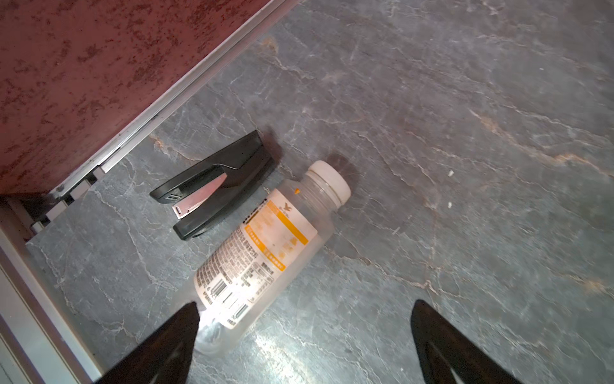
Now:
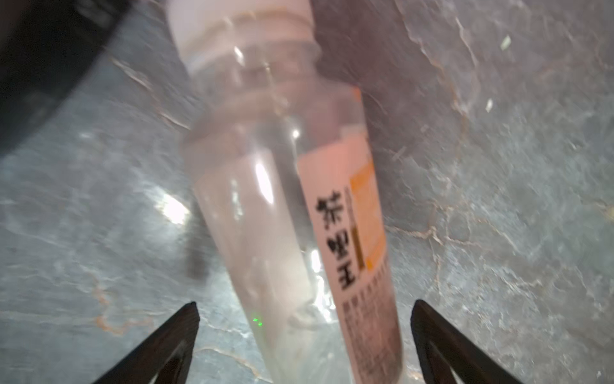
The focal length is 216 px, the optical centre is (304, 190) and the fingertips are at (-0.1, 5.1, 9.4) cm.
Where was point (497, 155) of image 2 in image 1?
[464, 234]
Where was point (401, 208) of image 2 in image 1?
[403, 265]
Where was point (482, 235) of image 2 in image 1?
[469, 291]
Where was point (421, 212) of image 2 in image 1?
[418, 269]
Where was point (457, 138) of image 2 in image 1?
[433, 223]
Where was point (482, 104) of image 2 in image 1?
[444, 204]
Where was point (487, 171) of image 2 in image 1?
[460, 244]
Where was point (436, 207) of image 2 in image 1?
[428, 266]
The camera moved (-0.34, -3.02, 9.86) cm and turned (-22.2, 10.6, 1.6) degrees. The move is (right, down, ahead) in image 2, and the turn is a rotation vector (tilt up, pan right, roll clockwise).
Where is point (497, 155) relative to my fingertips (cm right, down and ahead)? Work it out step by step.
Match in image 1: (464, 234)
Lens distortion: small
Without the rotation = (464, 234) rotated by (22.2, -10.6, -1.6) degrees = (409, 145)
Disparity in x = 409 - 497 = -88 px
Pixels from centre = 409 - 304 = 105 px
Depth = (focal length × move right - pixels from centre × move ahead) / disparity = (216 × (-0.34) - 105 × 9.86) / (-88) = (-73.44 - 1035.3) / (-88) = -1108.74 / (-88) = 12.6 cm
Right of the camera = (x - centre x) × depth / focal length = (497 - 304) × 12.6 / 216 = 11.3 cm
Down from the camera = (y - centre y) × depth / focal length = (155 - 190) × 12.6 / 216 = -2.0 cm
From the fingertips = (right, down, depth) - fingertips = (11.3, -2.0, 12.6) - (-0.1, 5.1, 9.4) = (11.4, -7.1, 3.2) cm
If I closed now, would that point be between the fingertips? no
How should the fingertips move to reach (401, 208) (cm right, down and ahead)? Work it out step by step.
Match in image 1: (403, 265)
Lens distortion: small
Without the rotation = (403, 265) rotated by (22.2, -10.6, -1.6) degrees = (355, 175)
Disparity in x = 355 - 401 = -46 px
Pixels from centre = 355 - 304 = 51 px
Depth = (focal length × move right - pixels from centre × move ahead) / disparity = (216 × (-0.34) - 51 × 9.86) / (-46) = (-73.44 - 502.86) / (-46) = -576.3 / (-46) = 12.5 cm
Right of the camera = (x - centre x) × depth / focal length = (401 - 304) × 12.5 / 216 = 5.6 cm
Down from the camera = (y - centre y) × depth / focal length = (208 - 190) × 12.5 / 216 = 1.0 cm
From the fingertips = (right, down, depth) - fingertips = (5.6, 1.0, 12.5) - (-0.1, 5.1, 9.4) = (5.7, -4.1, 3.1) cm
If I closed now, would that point be between the fingertips? no
